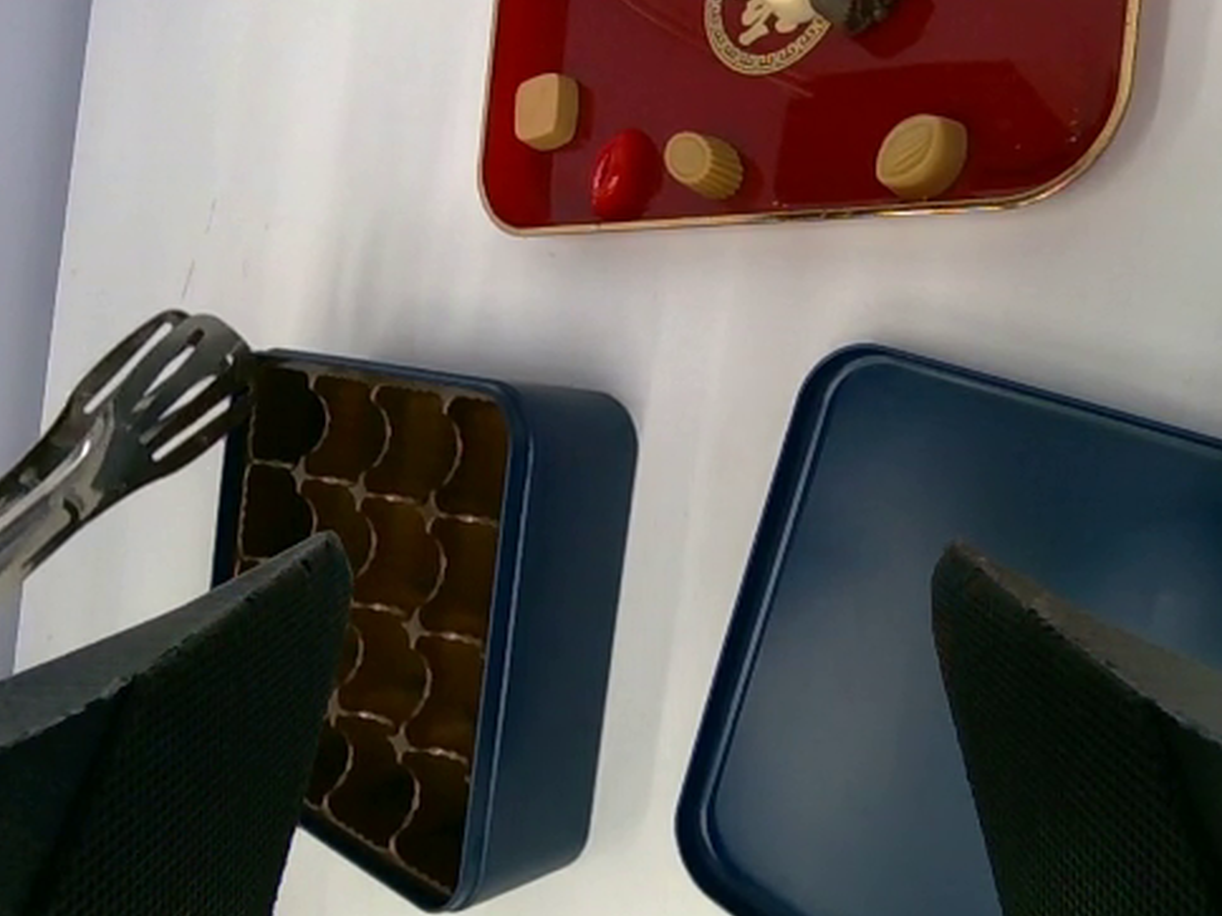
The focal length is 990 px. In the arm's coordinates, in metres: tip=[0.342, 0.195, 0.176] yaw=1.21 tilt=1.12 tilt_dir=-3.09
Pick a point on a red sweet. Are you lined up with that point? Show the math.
Red sweet: at (627, 170)
Where the gripper would land, going straight down: (1012, 559)
Gap right in the picture ≈ -0.126 m
Gap up in the picture ≈ 0.134 m
Picture right, in the arm's axes = (cos(yaw), sin(yaw)) = (cos(1.21), sin(1.21)) = (0.353, 0.936)
Picture up, in the arm's axes = (-sin(yaw), cos(yaw)) = (-0.936, 0.353)
Move = gap right × picture right + gap up × picture up = -0.126 × (0.353, 0.936) + 0.134 × (-0.936, 0.353) = (-0.170, -0.071) m
New position = tip + move = (0.342, 0.195) + (-0.170, -0.071) = (0.172, 0.124) m
Length of the move = √((-0.170)² + (-0.071)²) = 0.184 m
Lined up (within 0.02 m)? 0.184 ≥ 0.02, so no
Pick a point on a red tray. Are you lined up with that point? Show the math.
Red tray: at (1008, 44)
Where the gripper would land, going straight down: (1012, 559)
Gap right in the picture ≈ 0.006 m
Gap up in the picture ≈ 0.145 m
Picture right, in the arm's axes = (cos(yaw), sin(yaw)) = (cos(1.21), sin(1.21)) = (0.353, 0.936)
Picture up, in the arm's axes = (-sin(yaw), cos(yaw)) = (-0.936, 0.353)
Move = gap right × picture right + gap up × picture up = 0.006 × (0.353, 0.936) + 0.145 × (-0.936, 0.353) = (-0.134, 0.057) m
New position = tip + move = (0.342, 0.195) + (-0.134, 0.057) = (0.208, 0.252) m
Length of the move = √((-0.134)² + 0.057²) = 0.146 m
Lined up (within 0.02 m)? 0.146 ≥ 0.02, so no
